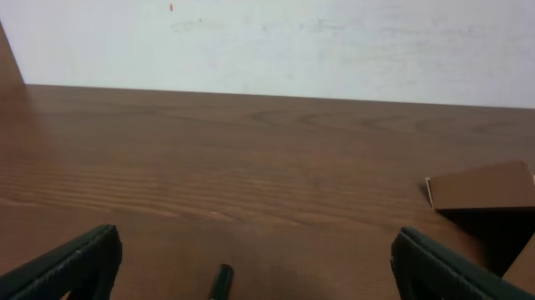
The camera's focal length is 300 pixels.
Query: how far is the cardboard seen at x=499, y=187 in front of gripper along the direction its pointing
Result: 14.0cm.
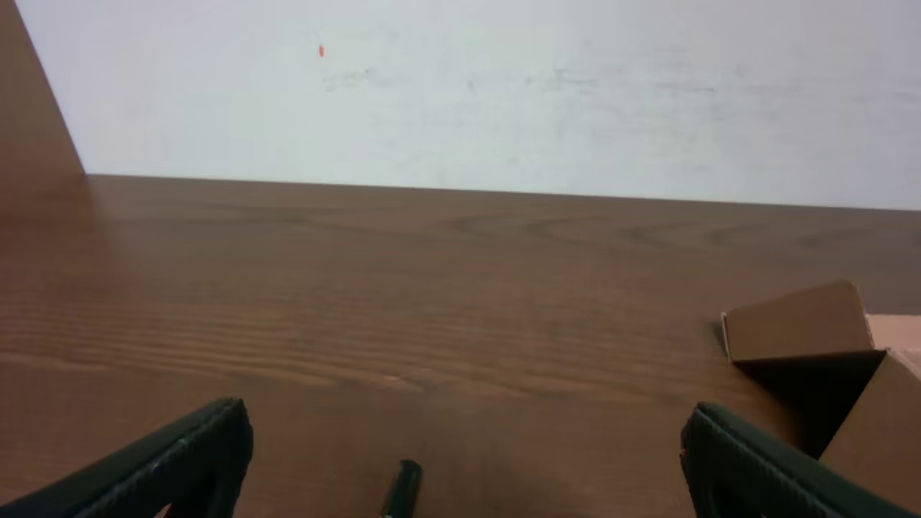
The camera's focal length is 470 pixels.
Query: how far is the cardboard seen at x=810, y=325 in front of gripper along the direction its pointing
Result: 16.4cm.
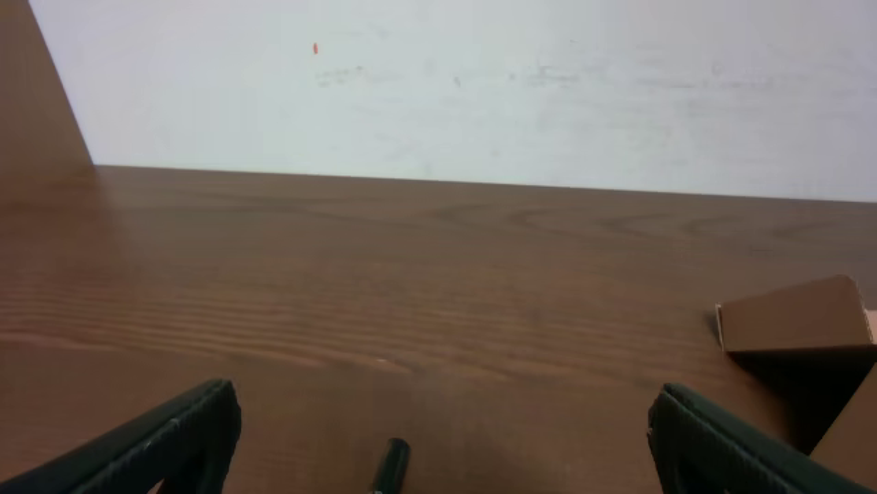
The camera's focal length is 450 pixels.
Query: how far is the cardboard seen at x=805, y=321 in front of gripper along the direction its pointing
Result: 14.4cm.
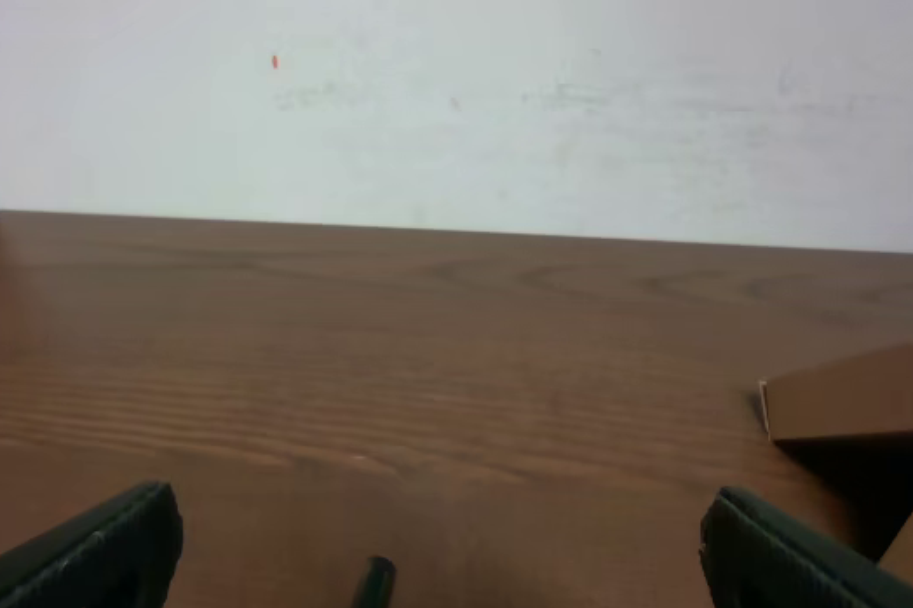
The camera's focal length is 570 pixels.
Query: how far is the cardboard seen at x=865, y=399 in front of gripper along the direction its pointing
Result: 16.4cm.
